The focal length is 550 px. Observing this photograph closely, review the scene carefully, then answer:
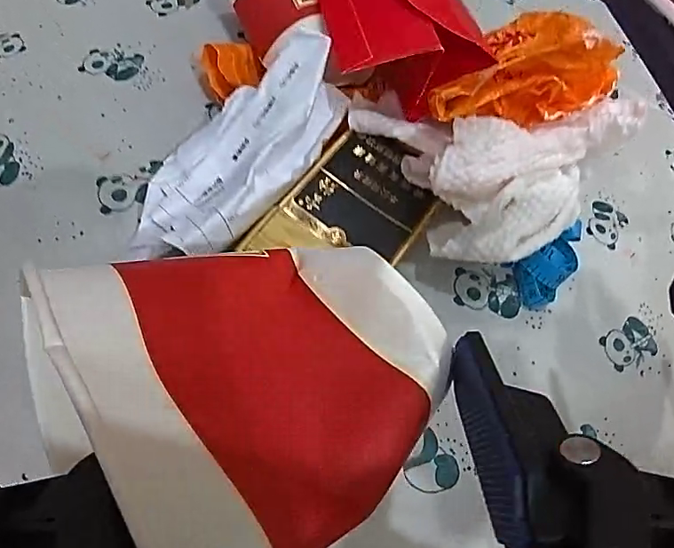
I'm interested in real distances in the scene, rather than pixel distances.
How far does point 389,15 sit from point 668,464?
24.8 cm

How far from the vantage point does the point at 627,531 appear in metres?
0.059

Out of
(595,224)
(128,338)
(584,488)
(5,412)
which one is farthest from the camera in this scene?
(595,224)

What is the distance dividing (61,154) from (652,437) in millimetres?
314

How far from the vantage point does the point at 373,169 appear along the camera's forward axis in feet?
0.790

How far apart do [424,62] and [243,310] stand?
0.499ft

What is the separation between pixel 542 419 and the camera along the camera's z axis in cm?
8.8

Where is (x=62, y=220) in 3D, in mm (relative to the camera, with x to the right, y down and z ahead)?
(-120, -20, 217)

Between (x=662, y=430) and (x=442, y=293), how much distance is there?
0.134m

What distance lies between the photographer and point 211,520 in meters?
0.079

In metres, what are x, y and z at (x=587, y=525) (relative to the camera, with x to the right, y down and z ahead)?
(0.033, 0.035, 0.062)

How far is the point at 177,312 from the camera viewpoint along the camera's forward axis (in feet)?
0.331

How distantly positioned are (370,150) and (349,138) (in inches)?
0.44

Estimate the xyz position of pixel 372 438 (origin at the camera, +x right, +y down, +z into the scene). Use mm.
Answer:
(7, 32, 104)

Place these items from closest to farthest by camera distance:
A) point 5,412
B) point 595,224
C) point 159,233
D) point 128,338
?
point 128,338
point 5,412
point 159,233
point 595,224

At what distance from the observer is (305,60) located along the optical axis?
22.1 centimetres

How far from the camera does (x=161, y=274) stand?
0.106 meters

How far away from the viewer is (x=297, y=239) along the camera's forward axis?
0.220 m

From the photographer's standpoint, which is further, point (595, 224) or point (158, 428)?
point (595, 224)

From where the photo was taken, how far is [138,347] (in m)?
0.092

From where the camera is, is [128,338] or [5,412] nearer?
[128,338]

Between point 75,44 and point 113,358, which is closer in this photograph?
point 113,358

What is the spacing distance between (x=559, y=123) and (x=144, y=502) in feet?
0.668
